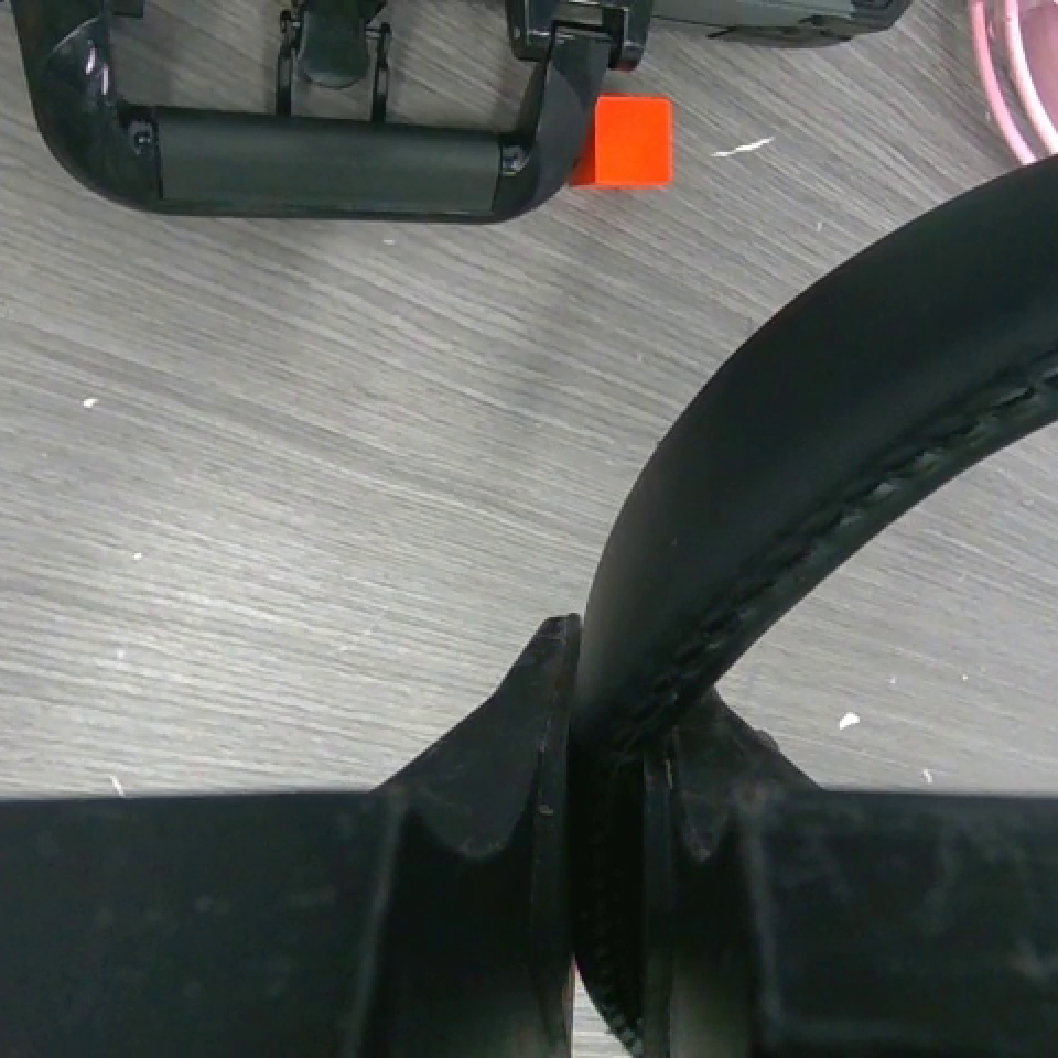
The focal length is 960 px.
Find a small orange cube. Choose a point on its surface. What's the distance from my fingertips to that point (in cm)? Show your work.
Where the fingertips would meet: pixel (605, 649), depth ~ 14.9 cm
Small orange cube: pixel (624, 159), depth ~ 28.4 cm
Ahead = object depth - fingertip depth = 28.4 - 14.9 = 13.5 cm
Right of the fingertips ~ 0.4 cm
Down from the fingertips ~ -13.0 cm
Total distance = sqrt(ahead**2 + right**2 + down**2) = sqrt(13.5**2 + 0.4**2 + (-13.0)**2) = 18.7 cm
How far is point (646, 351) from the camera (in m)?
0.330
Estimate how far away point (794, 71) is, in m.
0.326
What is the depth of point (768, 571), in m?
0.079
